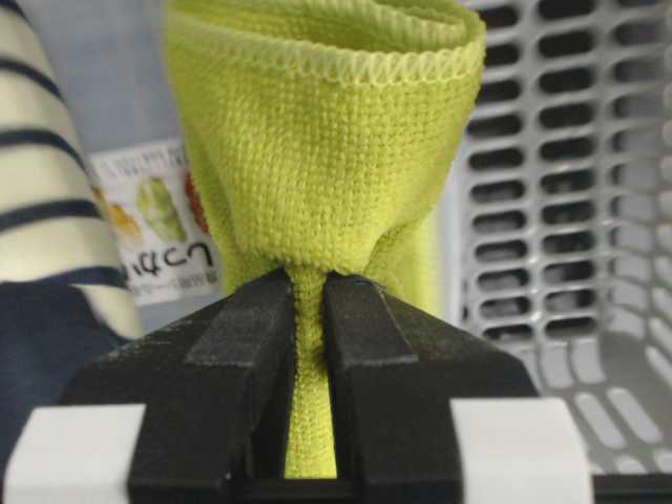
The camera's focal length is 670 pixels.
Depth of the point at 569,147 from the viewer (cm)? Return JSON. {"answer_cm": 23.8}
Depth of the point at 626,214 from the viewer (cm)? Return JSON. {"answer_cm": 24.5}
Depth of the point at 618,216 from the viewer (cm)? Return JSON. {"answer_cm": 24.5}
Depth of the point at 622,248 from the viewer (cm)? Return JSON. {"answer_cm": 25.0}
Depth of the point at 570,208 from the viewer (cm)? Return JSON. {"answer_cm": 24.6}
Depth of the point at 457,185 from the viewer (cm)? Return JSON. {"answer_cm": 24.0}
